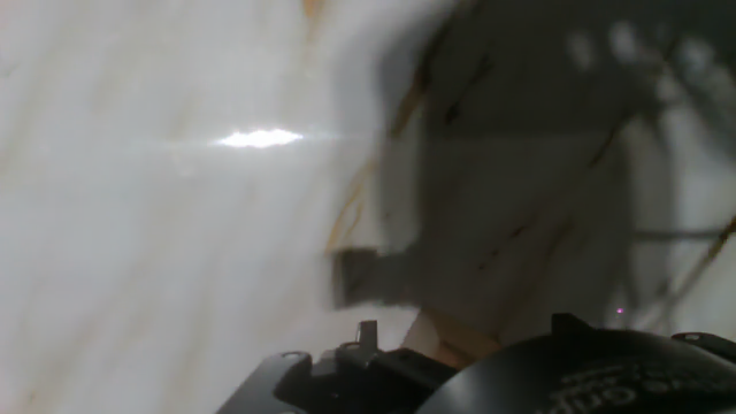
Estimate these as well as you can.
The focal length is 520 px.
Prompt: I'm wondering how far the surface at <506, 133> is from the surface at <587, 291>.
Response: 10.2 centimetres

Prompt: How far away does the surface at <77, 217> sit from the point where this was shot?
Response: 26.8 centimetres

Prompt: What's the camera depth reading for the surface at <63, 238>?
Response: 26.9 centimetres

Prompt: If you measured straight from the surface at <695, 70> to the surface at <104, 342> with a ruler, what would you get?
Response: 35.0 centimetres

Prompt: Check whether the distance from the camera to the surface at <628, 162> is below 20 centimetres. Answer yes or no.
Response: No

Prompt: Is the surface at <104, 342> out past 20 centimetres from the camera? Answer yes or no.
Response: Yes

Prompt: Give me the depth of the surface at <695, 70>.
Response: 28.2 centimetres

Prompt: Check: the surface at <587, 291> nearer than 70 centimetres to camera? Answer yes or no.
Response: Yes

